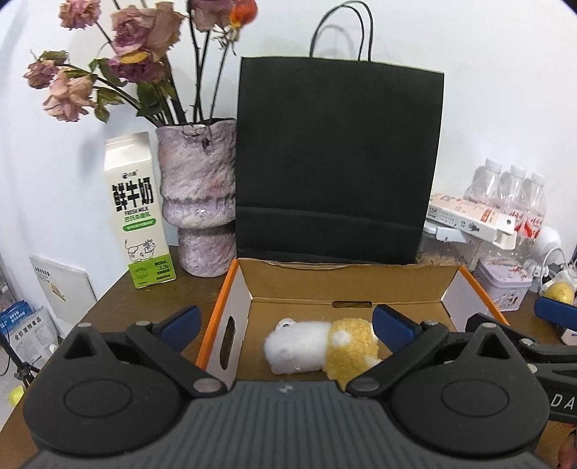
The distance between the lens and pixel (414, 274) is 346 mm.
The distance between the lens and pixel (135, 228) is 347 mm.
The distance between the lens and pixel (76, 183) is 521 mm.
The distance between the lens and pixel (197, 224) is 363 mm.
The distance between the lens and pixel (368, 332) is 253 mm.
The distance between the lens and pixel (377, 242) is 347 mm.
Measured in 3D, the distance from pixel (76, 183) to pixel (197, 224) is 458 mm.
